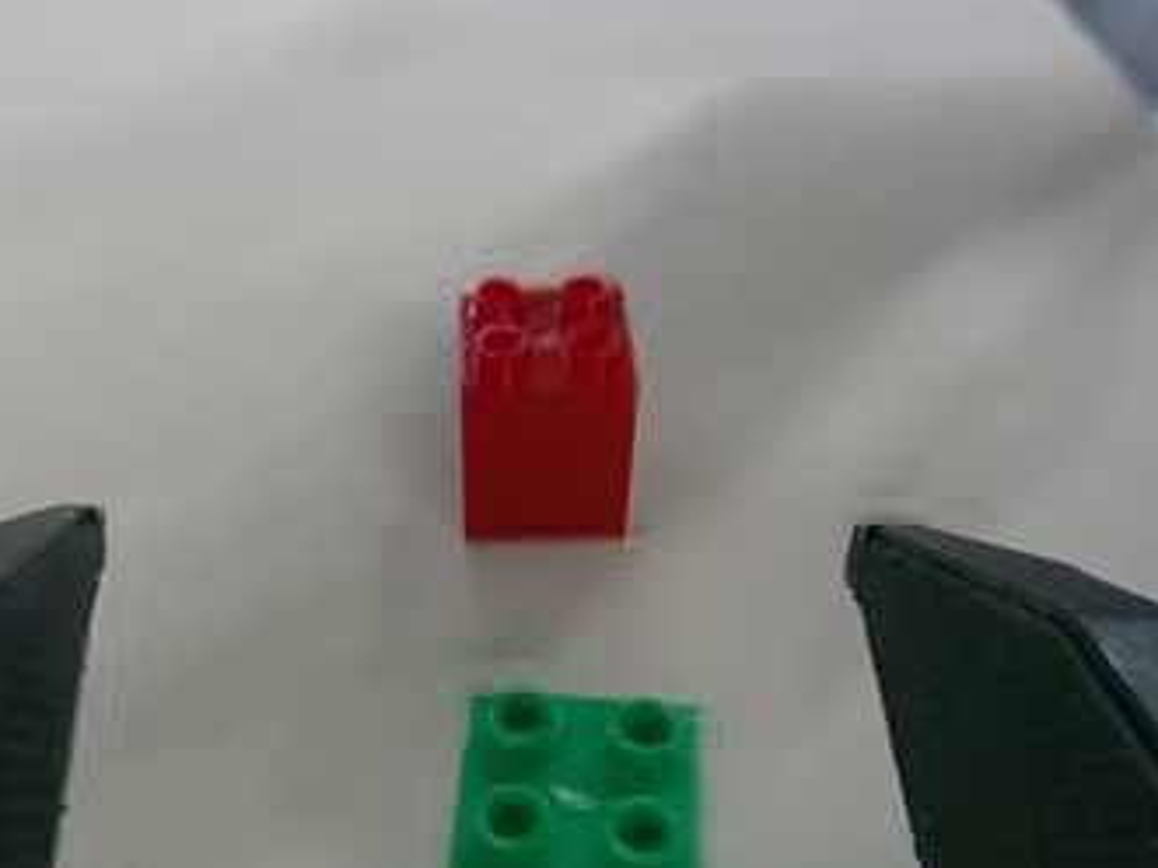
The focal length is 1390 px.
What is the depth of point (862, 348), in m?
0.298
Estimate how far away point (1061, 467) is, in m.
0.264
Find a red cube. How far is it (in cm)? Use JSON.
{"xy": [547, 362], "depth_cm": 25.0}
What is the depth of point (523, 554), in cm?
26.0
